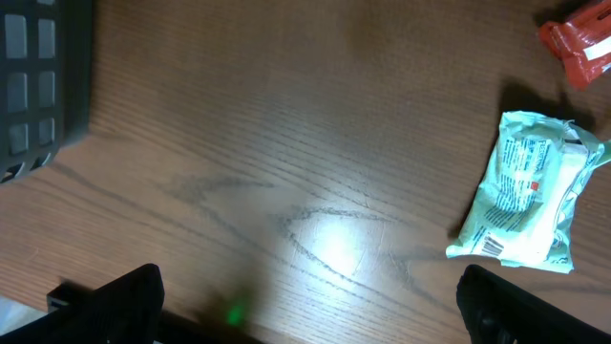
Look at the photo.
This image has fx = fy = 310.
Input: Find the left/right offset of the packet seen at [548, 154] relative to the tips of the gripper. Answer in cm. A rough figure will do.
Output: right: 15
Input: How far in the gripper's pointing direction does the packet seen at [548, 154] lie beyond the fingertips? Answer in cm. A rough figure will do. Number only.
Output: 11
